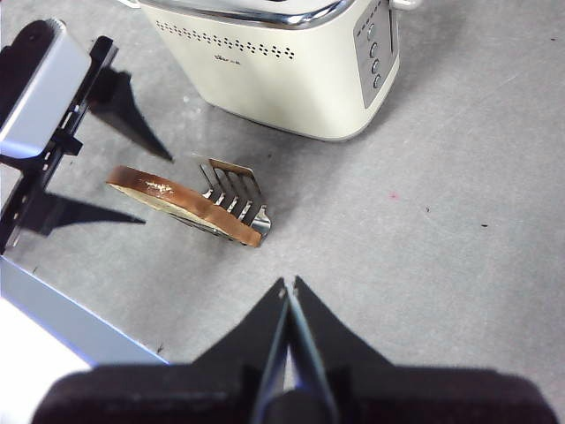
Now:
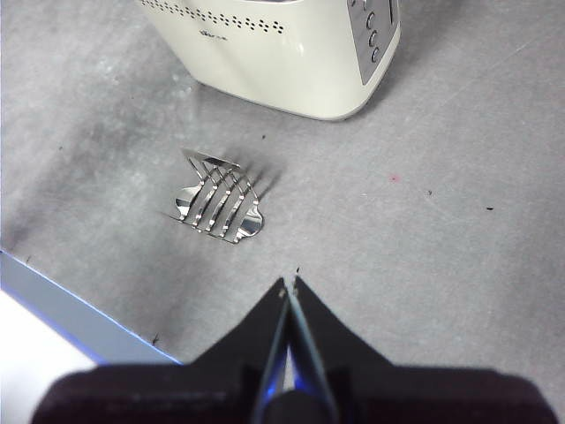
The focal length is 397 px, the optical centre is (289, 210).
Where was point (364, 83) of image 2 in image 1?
[366, 107]
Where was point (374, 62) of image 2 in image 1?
[376, 88]
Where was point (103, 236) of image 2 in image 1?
[111, 248]
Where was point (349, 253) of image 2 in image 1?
[350, 266]
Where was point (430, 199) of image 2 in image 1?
[428, 215]
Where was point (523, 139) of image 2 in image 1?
[514, 161]
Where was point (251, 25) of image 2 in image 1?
[264, 50]
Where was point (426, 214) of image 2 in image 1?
[424, 229]
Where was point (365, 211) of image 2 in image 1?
[366, 226]
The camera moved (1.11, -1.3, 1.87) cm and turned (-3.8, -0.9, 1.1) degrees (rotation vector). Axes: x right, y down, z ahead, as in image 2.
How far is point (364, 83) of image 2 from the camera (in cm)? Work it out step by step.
Same point in image 1: (366, 107)
Lens distortion: small
Corrected for the turn = (366, 107) rotated by (3.8, 0.9, -1.1) degrees = (372, 76)
Parallax in x = 372 − 364 = 8 px, too small to triangulate
Estimated depth ≈ 39.4 cm
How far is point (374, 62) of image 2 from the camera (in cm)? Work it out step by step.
Same point in image 1: (376, 88)
Lens distortion: small
Corrected for the turn = (376, 88) rotated by (3.8, 0.9, -1.1) degrees = (382, 56)
Parallax in x = 382 − 374 = 8 px, too small to triangulate
Estimated depth ≈ 39.2 cm
